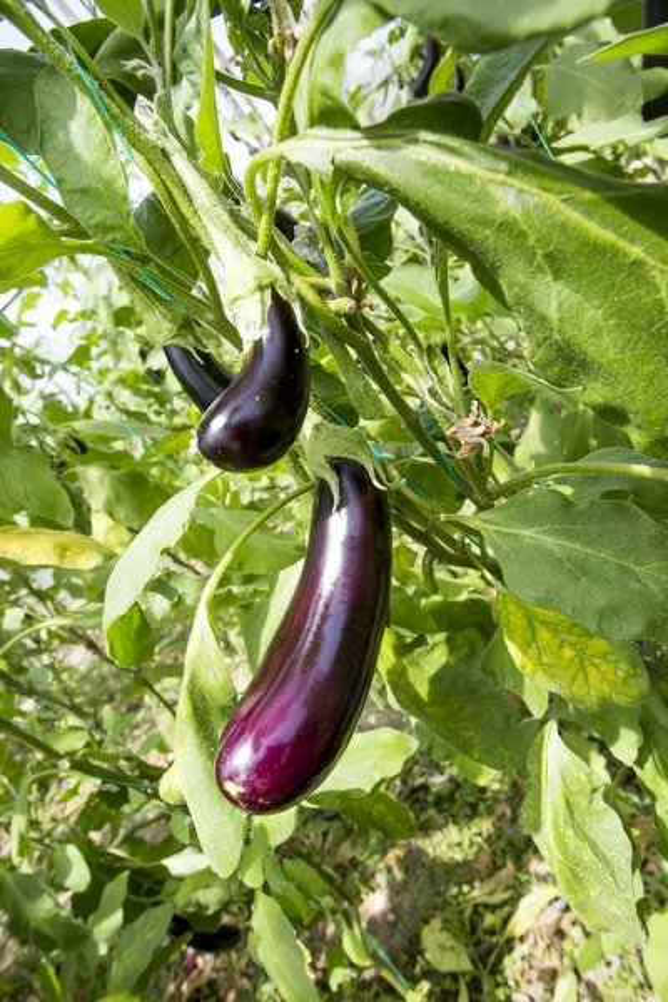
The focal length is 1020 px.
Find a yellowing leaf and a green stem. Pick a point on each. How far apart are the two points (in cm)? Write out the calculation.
Yellowing leaf: at (570, 657), depth ≈ 62.6 cm
Green stem: at (450, 329), depth ≈ 58.3 cm
Difference across the image ≈ 20.8 cm
Depth difference = 62.6 − 58.3 = 4.3 cm
Straight-line distance = √(difference across the image² + depth difference²) = √(20.8² + 4.3²) = 21.2 cm
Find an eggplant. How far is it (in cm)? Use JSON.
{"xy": [316, 653], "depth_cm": 48.9}
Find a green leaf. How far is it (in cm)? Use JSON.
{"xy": [202, 743], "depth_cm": 58.2}
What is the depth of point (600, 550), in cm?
56.1
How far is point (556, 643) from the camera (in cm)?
62.8
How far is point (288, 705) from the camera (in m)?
0.483
